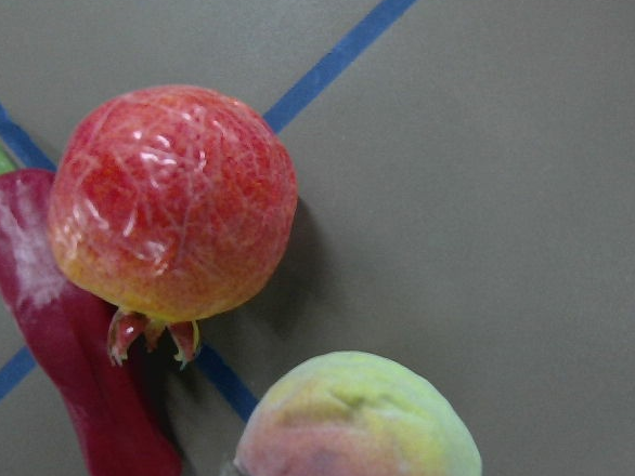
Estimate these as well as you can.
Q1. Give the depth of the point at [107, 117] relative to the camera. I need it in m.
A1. 0.141 m

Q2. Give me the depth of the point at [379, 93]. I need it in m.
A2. 0.198 m

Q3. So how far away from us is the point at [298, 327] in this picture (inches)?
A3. 7.7 in

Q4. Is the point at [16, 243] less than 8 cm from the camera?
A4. nope

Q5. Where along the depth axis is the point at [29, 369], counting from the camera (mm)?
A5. 212 mm

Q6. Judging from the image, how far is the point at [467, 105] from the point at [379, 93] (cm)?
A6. 3.4 cm

